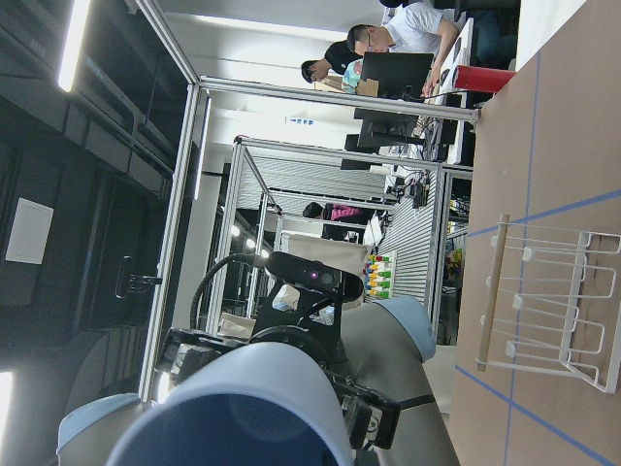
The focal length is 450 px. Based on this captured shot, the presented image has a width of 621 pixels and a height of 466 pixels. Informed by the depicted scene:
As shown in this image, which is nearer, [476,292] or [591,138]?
[591,138]

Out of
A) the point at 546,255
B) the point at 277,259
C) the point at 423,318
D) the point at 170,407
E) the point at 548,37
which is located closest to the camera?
the point at 170,407

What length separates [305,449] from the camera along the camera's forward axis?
209 mm

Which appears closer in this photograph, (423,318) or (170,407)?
(170,407)

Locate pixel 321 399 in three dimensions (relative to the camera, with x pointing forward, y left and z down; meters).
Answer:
(0.156, -0.004, 0.059)

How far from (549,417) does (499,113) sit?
793 millimetres

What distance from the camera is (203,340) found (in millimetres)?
285

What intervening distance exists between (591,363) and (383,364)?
442mm

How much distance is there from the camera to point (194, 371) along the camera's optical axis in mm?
262

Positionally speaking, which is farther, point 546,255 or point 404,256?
point 404,256

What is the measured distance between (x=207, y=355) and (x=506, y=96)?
1.167m

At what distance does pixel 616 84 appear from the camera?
717mm

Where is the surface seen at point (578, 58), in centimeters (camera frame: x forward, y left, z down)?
(84.1, -50.6, -32.6)

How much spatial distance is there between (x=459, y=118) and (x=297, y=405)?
1.387 metres

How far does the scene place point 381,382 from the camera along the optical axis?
0.433 meters

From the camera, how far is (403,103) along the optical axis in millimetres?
1383

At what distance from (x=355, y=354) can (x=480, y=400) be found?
0.802 meters

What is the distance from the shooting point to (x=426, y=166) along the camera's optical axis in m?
1.970

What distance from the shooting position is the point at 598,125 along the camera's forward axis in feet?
2.480

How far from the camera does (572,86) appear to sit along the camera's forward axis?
853 millimetres

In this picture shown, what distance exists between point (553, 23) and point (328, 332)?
1.139m

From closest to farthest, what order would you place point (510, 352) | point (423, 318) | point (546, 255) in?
point (423, 318), point (510, 352), point (546, 255)

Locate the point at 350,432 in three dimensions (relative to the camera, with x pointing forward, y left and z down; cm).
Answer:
(25.7, -2.3, 11.6)
